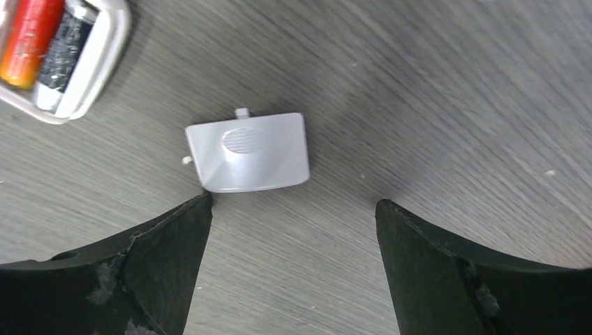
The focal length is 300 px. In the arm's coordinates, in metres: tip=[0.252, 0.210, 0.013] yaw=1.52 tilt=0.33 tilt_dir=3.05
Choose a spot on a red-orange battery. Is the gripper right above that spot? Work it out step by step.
Red-orange battery: at (31, 21)
Going straight down, the gripper lands at: (291, 199)
Gap right in the image ≈ -0.078 m
Gap up in the image ≈ 0.082 m
Image right, in the arm's axes = (cos(yaw), sin(yaw)) = (cos(1.52), sin(1.52)) = (0.051, 0.999)
Image up, in the arm's axes = (-sin(yaw), cos(yaw)) = (-0.999, 0.051)
Move = gap right * image right + gap up * image up = -0.078 * (0.051, 0.999) + 0.082 * (-0.999, 0.051) = (-0.086, -0.074) m
Target = tip + move = (0.252, 0.210) + (-0.086, -0.074) = (0.166, 0.136) m
Distance to move = sqrt((-0.086)^2 + (-0.074)^2) = 0.113 m
Lined up (within 0.02 m)? 0.113 >= 0.02, so no
